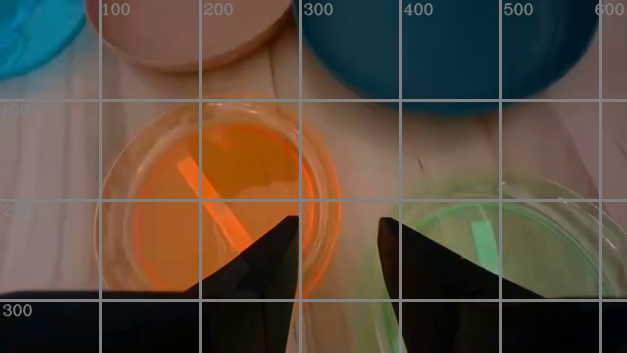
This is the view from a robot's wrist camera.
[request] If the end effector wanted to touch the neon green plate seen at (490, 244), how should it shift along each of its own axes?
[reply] Right 0.091 m / down 0.043 m / forward 0.064 m
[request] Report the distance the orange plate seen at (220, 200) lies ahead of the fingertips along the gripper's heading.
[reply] 0.091 m
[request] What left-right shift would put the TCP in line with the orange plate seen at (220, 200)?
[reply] Left 0.072 m
